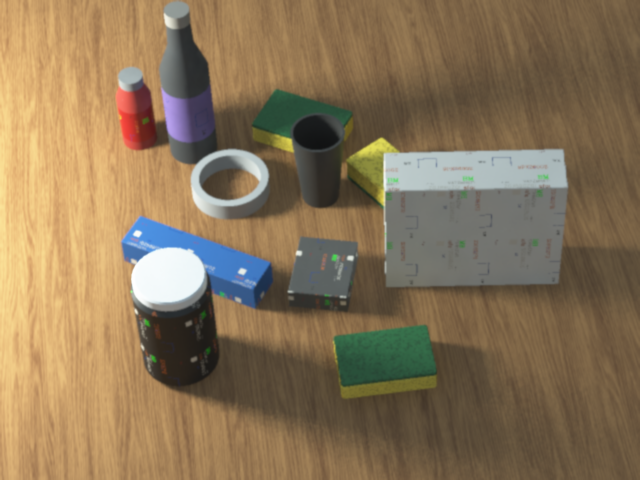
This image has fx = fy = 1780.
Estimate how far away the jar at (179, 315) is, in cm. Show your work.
Real size ≈ 8.4 cm
Opposite edges: (137, 323), (213, 310)
Size in the image = √((213 − 137)² + (323 − 310)²) = 77 px
Distance = focal length × real size ÷ size in the image = 1780 × 8.4 ÷ 77 = 194.2 cm
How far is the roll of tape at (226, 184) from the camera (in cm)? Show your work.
Real size ≈ 9.4 cm
Opposite edges: (191, 184), (268, 184)
Size in the image = 268 − 191 = 77 px
Distance = focal length × real size ÷ size in the image = 1780 × 9.4 ÷ 77 = 217.3 cm
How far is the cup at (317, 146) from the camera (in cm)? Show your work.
Real size ≈ 11.8 cm
Opposite edges: (317, 113), (317, 207)
Size in the image = 207 − 113 = 94 px
Distance = focal length × real size ÷ size in the image = 1780 × 11.8 ÷ 94 = 223.4 cm
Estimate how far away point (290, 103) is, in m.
2.261
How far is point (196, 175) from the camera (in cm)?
219.2
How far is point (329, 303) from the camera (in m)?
2.065
